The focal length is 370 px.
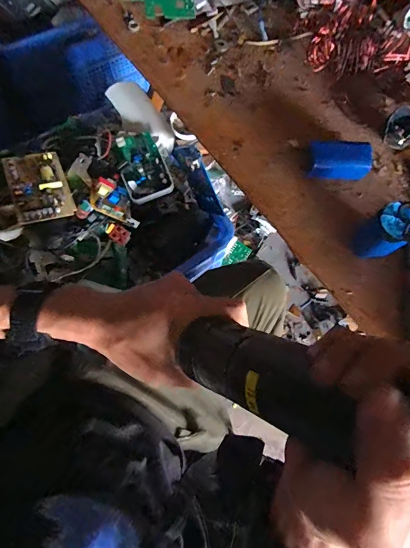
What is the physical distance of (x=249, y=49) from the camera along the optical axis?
0.496 m

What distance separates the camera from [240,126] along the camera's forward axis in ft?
1.542

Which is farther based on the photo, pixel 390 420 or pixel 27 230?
pixel 27 230

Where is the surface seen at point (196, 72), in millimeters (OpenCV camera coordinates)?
(-11, -268, 488)

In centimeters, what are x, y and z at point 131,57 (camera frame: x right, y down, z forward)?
(-9.8, -28.9, 49.0)

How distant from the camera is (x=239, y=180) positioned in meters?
0.462

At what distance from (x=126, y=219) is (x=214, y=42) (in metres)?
0.329

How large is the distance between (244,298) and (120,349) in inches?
13.22

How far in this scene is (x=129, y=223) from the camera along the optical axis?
69.1 cm

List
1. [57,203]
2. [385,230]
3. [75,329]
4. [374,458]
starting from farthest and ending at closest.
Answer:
[57,203]
[385,230]
[75,329]
[374,458]

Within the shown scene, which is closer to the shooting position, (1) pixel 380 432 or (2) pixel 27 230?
(1) pixel 380 432

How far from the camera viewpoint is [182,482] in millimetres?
515

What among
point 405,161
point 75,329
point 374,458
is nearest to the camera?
point 374,458

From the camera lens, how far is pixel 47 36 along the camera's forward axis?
3.272 ft

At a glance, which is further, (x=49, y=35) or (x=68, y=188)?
(x=49, y=35)

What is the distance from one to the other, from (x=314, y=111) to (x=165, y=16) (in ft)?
0.762

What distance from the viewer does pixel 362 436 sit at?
141 mm

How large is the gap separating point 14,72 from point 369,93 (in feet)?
3.162

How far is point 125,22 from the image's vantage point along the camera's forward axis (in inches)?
19.81

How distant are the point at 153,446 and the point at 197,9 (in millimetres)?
595

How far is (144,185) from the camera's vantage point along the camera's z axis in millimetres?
731

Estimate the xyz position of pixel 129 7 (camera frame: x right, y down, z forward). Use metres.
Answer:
(-0.102, -0.363, 0.500)

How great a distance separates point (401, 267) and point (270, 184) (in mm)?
182
